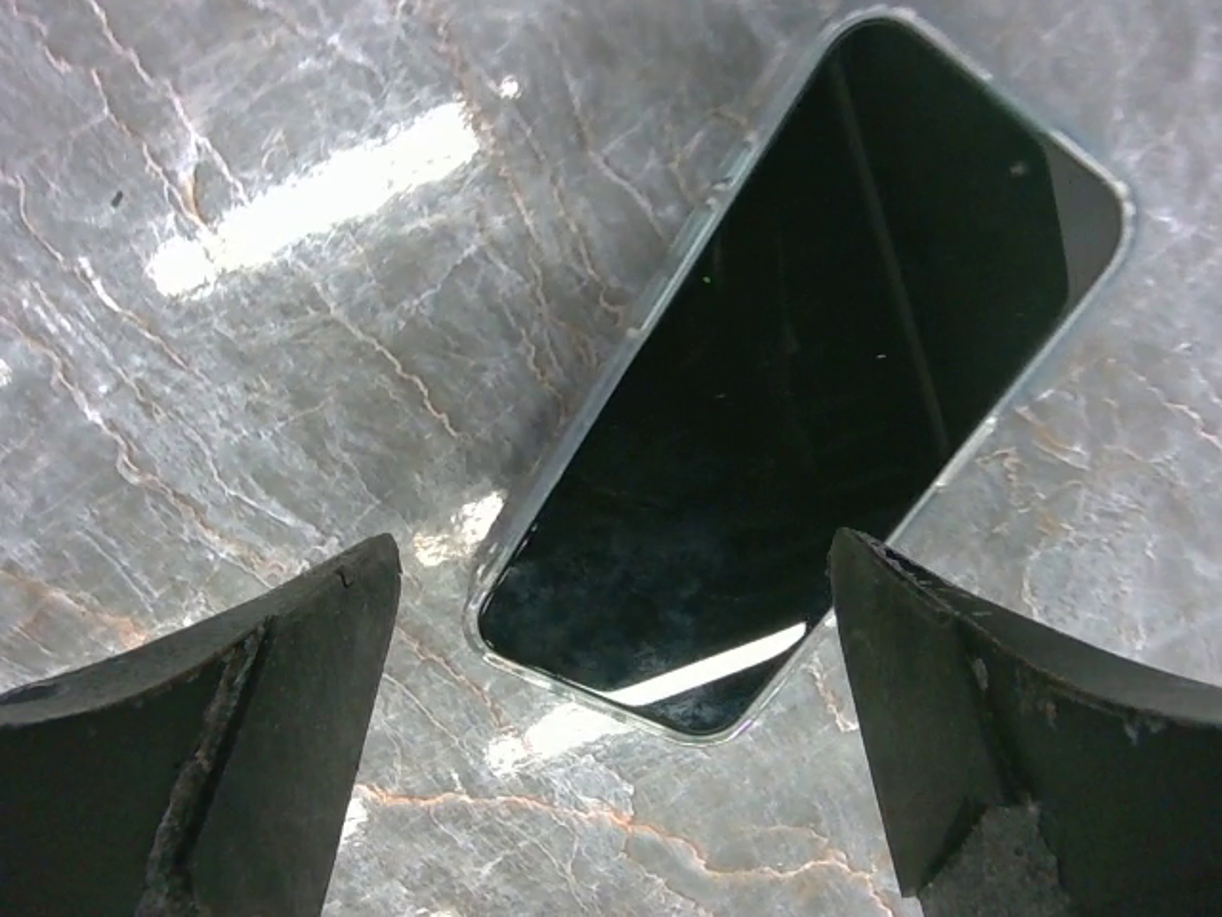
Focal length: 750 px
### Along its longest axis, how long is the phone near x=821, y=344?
Approximately 14.6 centimeters

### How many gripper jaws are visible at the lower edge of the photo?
Two gripper jaws are visible.

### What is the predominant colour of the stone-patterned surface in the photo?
The surface is predominantly grey.

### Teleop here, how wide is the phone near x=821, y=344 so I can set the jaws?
Approximately 7.3 centimeters

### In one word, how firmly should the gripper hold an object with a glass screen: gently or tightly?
Gently

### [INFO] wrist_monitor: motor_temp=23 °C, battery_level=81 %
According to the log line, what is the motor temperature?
The motor temperature is 23 °C.

